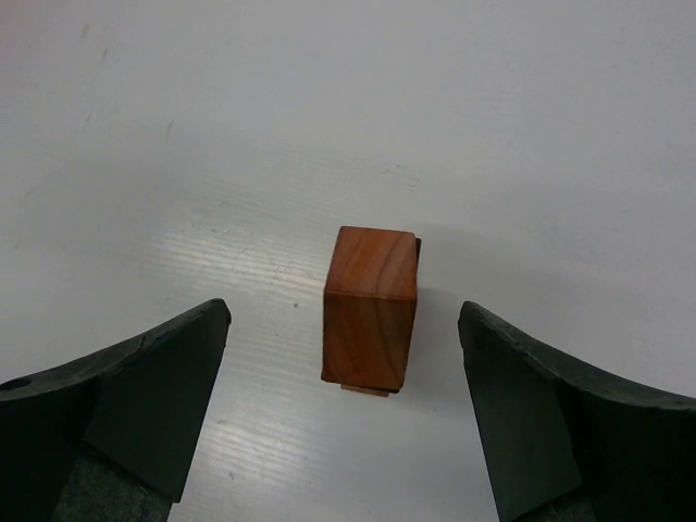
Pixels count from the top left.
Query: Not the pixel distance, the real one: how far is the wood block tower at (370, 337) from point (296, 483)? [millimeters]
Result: 163 millimeters
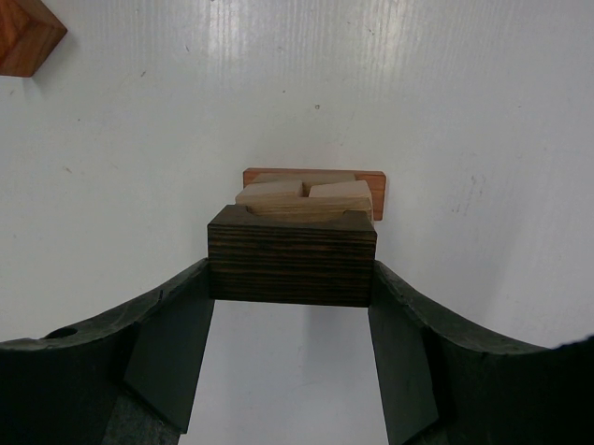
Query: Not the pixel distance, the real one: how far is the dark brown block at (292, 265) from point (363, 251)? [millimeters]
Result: 26 millimeters
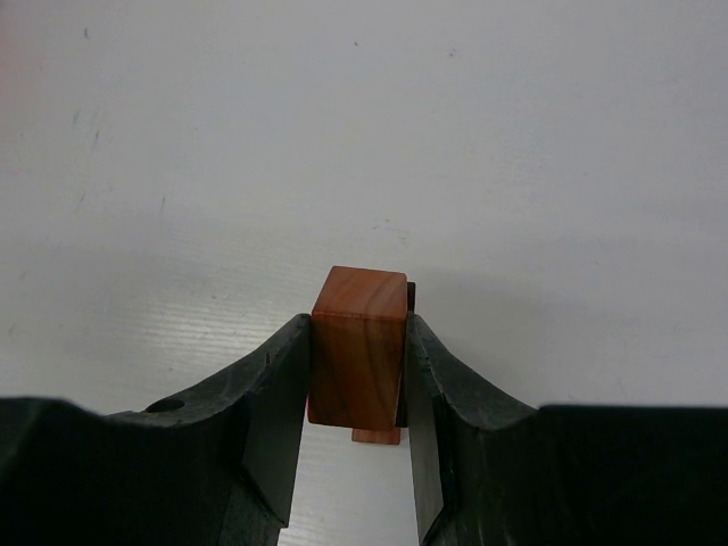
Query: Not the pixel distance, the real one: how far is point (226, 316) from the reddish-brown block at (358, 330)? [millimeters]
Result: 195 millimeters
